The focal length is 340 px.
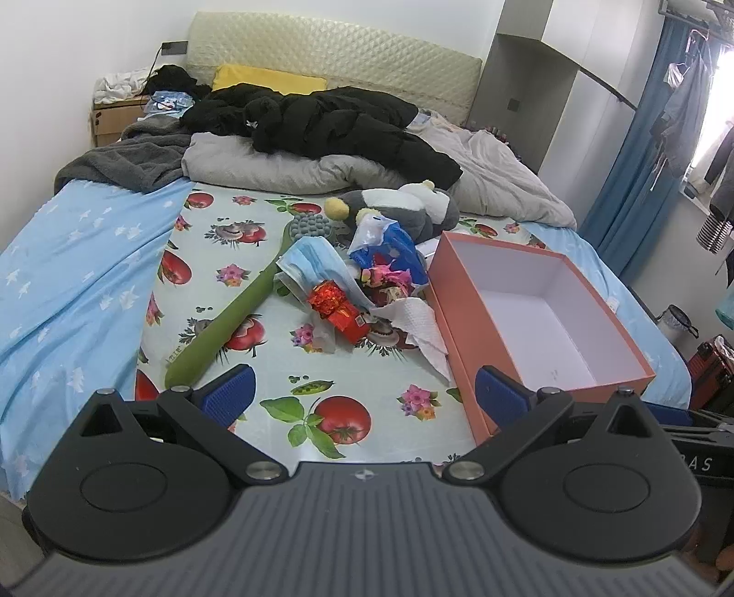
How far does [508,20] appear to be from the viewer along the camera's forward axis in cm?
155.4

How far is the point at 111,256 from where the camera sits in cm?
49.6

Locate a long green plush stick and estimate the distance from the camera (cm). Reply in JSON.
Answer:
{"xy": [230, 317], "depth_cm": 45.3}

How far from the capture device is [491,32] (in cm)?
173.6

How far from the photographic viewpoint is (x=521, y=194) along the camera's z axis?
1061 millimetres

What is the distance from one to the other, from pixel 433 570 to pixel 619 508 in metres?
0.036

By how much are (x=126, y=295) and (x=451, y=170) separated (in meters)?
0.794

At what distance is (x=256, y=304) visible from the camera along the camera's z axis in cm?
50.5

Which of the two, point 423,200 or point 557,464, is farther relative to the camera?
point 423,200

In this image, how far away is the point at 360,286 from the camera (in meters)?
0.544

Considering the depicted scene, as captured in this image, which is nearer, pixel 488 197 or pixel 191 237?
pixel 191 237

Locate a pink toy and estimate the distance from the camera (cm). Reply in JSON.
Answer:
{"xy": [386, 276], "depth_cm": 53.8}

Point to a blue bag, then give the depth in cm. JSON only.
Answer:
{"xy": [390, 244], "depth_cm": 56.5}

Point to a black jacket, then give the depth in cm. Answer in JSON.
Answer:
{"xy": [330, 124], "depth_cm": 84.5}

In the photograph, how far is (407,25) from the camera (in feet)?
5.495

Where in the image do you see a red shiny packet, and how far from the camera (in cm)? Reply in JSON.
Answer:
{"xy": [335, 308], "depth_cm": 50.3}

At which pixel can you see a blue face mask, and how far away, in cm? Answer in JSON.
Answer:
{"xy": [312, 262], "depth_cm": 53.4}

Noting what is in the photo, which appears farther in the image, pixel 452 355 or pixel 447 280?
pixel 447 280

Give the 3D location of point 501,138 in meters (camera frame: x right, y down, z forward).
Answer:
(0.937, -1.038, 2.095)

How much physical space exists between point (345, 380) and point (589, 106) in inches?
92.45

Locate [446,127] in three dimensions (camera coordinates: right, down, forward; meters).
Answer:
(0.341, -0.690, 1.333)

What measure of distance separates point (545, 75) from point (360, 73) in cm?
126.2

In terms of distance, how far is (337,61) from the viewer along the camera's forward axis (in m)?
1.720
